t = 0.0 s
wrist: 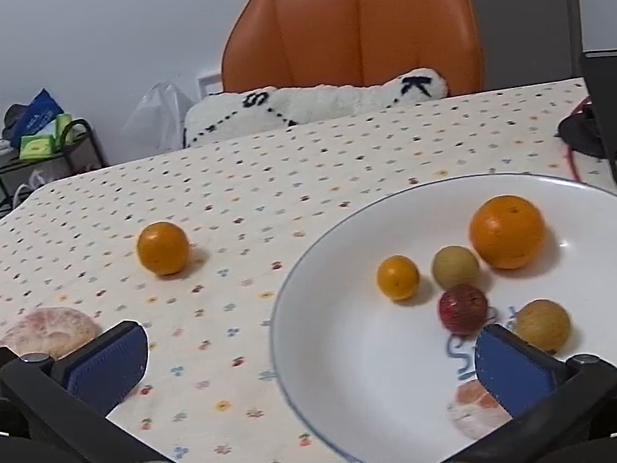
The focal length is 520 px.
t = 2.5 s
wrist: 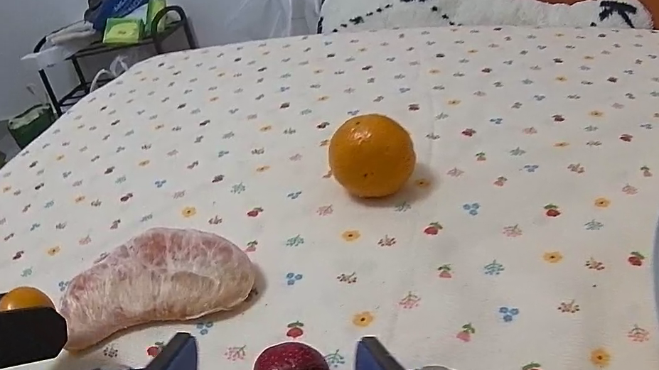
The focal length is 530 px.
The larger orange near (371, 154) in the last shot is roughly 4 cm across.
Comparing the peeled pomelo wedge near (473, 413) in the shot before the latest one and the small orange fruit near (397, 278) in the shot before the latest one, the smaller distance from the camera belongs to the peeled pomelo wedge.
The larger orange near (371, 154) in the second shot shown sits 23 cm from the camera.
